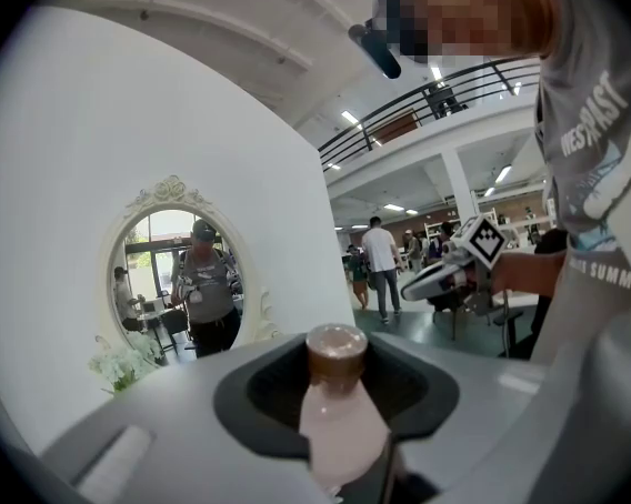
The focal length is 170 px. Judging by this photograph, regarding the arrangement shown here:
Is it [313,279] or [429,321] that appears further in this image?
[429,321]

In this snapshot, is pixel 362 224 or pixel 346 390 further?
pixel 362 224

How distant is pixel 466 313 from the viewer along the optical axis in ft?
6.241

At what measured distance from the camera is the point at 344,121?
4263 millimetres

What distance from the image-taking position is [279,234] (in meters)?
0.796

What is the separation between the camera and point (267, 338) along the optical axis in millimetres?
639

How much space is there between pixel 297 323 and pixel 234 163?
795mm

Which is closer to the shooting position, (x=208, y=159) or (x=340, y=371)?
(x=340, y=371)

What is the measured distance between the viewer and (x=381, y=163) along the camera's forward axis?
241.8 centimetres

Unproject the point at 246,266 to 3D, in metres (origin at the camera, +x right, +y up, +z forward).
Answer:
(-0.271, -0.058, 0.633)

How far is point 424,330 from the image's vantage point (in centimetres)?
195.1

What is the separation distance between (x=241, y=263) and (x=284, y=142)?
0.786 metres

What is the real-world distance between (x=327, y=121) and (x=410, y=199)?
3317 mm

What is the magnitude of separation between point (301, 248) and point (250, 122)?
0.748 m

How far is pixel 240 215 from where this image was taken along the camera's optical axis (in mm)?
658

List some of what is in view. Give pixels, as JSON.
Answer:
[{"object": "small pink bottle", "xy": [341, 421]}]

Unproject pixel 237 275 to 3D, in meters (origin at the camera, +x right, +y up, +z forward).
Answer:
(-0.303, -0.092, 0.619)

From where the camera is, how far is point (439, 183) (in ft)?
10.059
